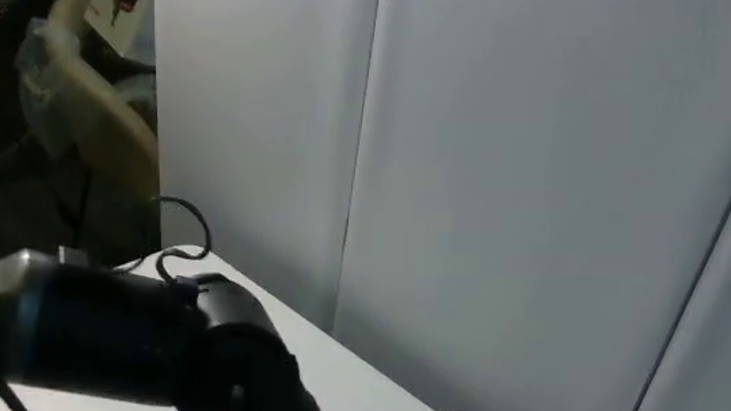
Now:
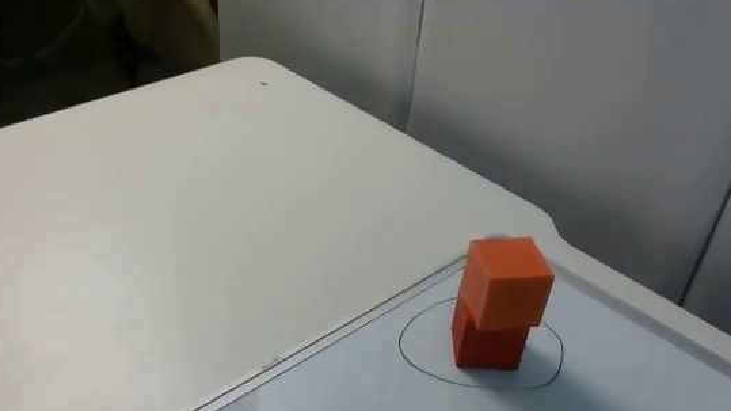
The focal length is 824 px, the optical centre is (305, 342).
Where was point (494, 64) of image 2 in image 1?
[410, 288]
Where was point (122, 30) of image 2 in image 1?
[74, 156]
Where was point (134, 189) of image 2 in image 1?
[61, 408]
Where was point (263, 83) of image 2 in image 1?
hidden
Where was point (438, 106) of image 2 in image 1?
[361, 312]
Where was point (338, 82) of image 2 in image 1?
[270, 272]
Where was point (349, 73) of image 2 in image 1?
[280, 268]
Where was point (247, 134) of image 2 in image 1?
hidden
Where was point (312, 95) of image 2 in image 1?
hidden
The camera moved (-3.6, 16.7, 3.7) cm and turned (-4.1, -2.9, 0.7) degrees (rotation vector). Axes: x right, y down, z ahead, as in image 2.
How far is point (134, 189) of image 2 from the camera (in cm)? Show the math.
Match in image 1: (61, 408)
Lens distortion: small
With the camera's turn undone = (61, 408) rotated by (4.1, 2.9, -0.7) degrees = (107, 351)
Disparity in y = 351 − 189 = 162 px
Pixels from centre = 351 − 342 = 9 px
Depth = (focal length × move down − pixels from centre × move ahead) / disparity = (824 × 16.7 − 9 × 3.7) / 162 = (13760.8 − 33.3) / 162 = 13727.5 / 162 = 84.7 cm
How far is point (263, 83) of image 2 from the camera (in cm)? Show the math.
Match in image 1: hidden, so can't triangulate
Depth ≈ 106.4 cm
